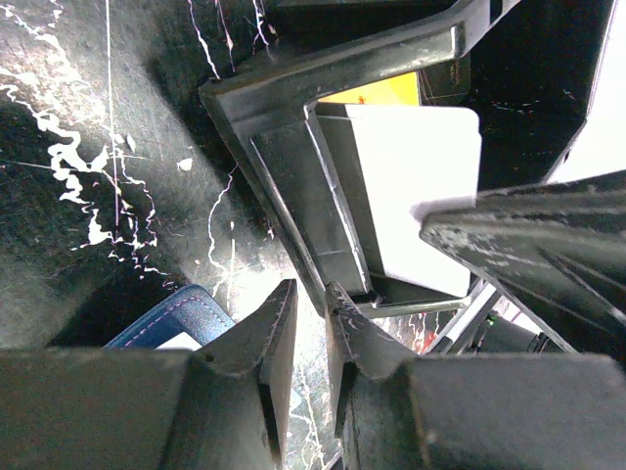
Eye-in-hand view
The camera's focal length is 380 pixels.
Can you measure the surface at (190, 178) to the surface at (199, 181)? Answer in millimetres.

My estimate is 4 mm.

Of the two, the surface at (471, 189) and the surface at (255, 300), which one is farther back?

The surface at (255, 300), by depth.

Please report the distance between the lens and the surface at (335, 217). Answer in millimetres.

Depth: 135 mm.

